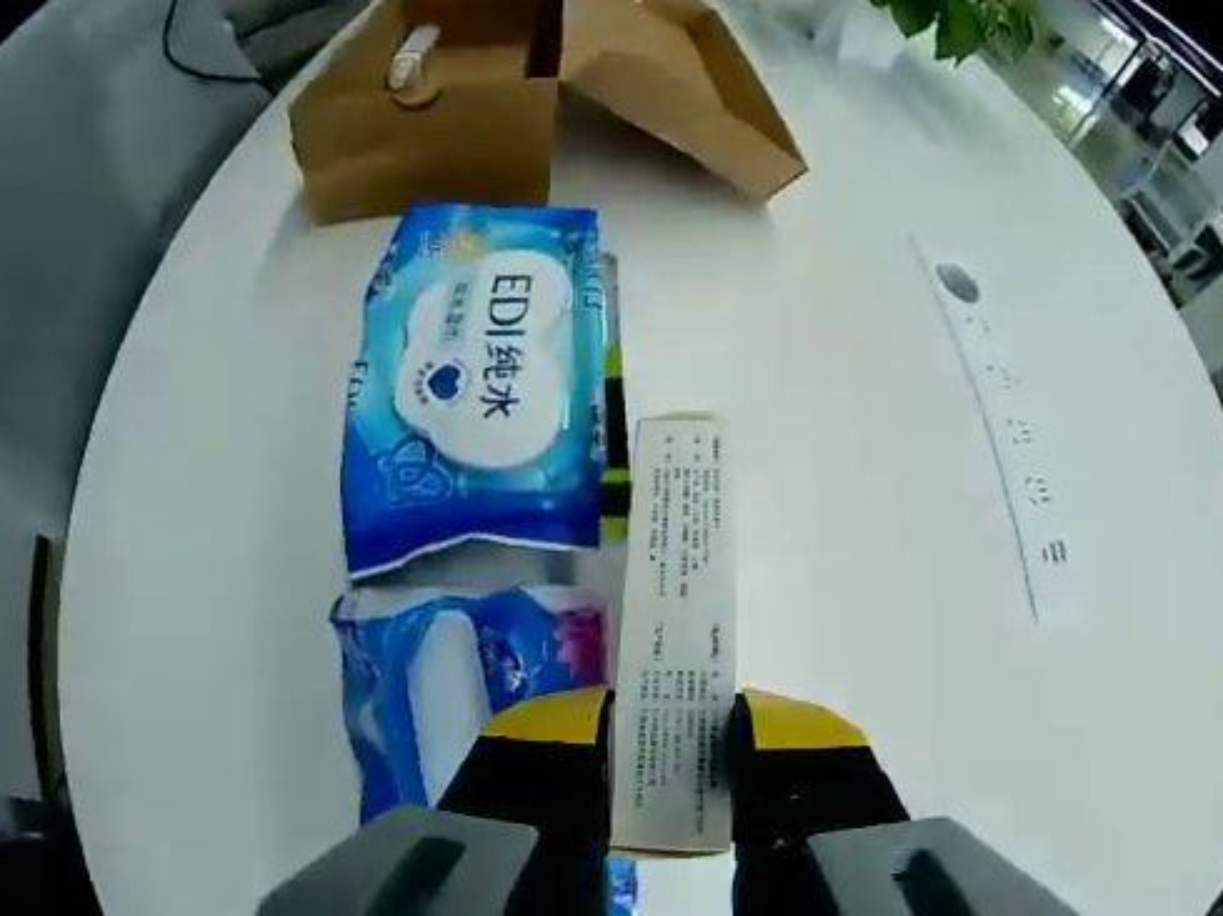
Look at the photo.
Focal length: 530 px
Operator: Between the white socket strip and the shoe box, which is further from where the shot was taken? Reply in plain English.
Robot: The more distant is the white socket strip.
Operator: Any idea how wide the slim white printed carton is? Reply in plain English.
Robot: Somewhere near 26 mm.
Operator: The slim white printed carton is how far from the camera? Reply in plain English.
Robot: Estimated at 116 mm.
